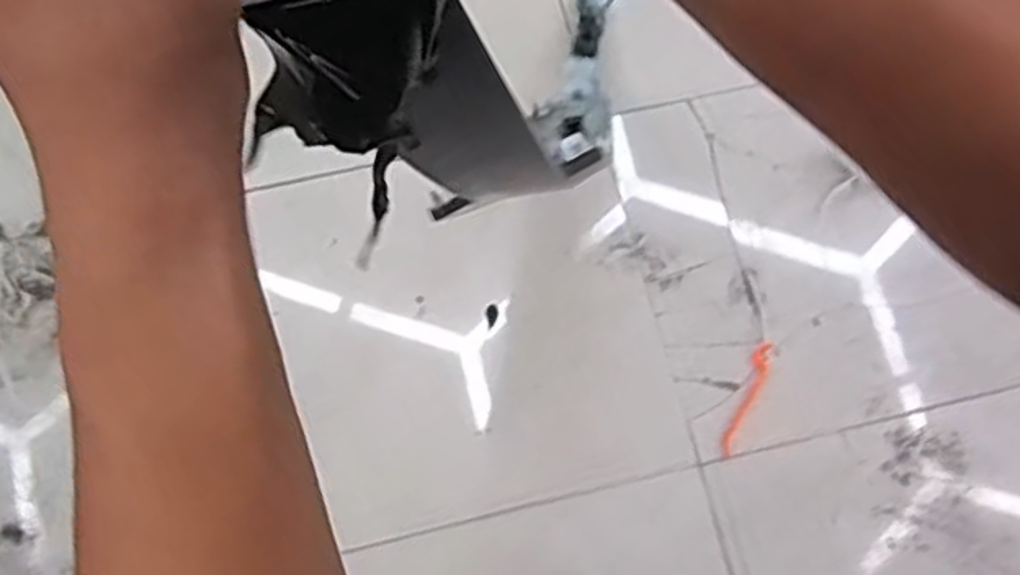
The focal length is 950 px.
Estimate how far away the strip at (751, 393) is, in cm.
150.7
